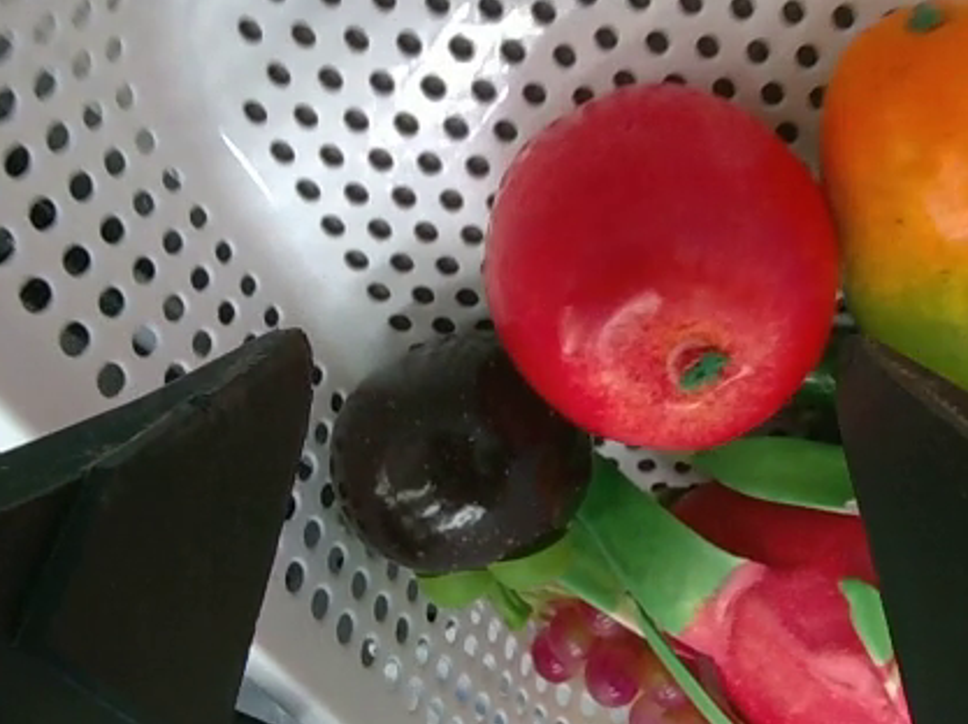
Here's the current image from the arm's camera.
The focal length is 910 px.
**Compared with the jaws, is the glossy red apple at (658,265) on the left or the right? If it isn't there, say "N/A".**
right

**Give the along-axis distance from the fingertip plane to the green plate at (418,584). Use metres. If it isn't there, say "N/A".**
N/A

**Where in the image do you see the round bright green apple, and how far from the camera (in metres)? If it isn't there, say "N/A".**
N/A

